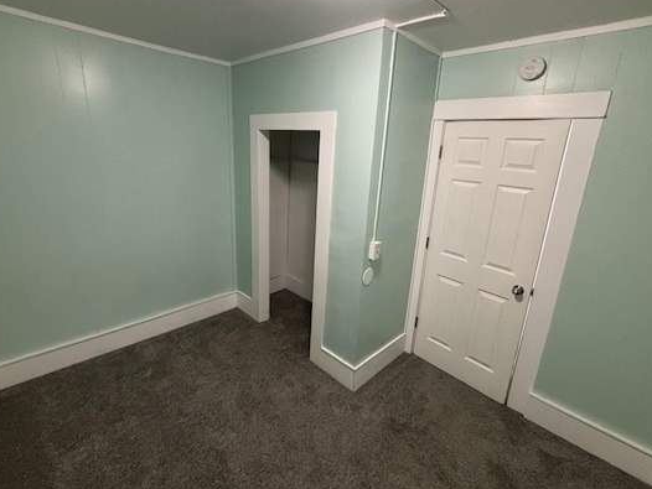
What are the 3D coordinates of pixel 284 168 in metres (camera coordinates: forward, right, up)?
(3.25, -0.49, 0.87)

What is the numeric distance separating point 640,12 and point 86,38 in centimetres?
297

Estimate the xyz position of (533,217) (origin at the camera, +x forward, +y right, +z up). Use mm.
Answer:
(1905, 1234, 179)

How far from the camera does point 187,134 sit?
230 cm

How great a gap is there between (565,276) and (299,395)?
5.92 feet

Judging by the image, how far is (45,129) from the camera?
1.65 meters

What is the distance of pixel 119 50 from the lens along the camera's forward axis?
182cm

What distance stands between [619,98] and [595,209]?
0.56 meters

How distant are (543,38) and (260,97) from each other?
179cm

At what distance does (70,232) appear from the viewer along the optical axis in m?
1.90

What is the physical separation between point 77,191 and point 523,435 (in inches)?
129

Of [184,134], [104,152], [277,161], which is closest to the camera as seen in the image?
[104,152]

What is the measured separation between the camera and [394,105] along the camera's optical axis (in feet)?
5.79

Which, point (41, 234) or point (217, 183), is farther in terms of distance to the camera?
point (217, 183)

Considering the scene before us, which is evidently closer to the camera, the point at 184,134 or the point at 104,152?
the point at 104,152

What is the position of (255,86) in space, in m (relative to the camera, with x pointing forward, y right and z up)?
(2.24, -0.57, 1.28)

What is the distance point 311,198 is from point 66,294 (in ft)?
7.36

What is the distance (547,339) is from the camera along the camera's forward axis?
1993 mm

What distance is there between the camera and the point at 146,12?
4.74ft

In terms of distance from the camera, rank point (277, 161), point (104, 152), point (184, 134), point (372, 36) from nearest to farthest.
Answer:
point (372, 36) → point (104, 152) → point (184, 134) → point (277, 161)

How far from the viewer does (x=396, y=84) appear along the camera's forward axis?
1.72m

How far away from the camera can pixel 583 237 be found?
1780mm
